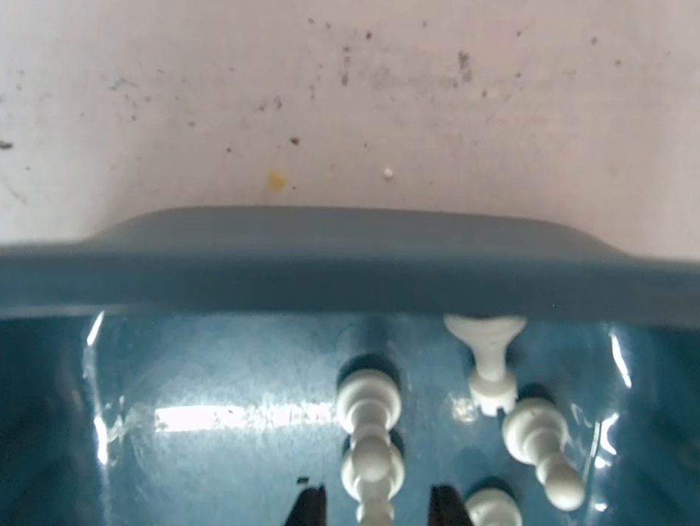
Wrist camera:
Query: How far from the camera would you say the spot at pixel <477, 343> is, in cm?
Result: 10.9 centimetres, roughly.
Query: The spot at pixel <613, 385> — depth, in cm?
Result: That's 12.3 centimetres.
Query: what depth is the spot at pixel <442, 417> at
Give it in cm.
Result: Around 12.7 centimetres.
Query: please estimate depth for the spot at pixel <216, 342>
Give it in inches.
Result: Maybe 4.7 inches.
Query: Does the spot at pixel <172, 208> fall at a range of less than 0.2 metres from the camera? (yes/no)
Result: Yes
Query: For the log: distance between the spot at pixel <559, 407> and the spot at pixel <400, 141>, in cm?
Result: Close to 7.4 centimetres.
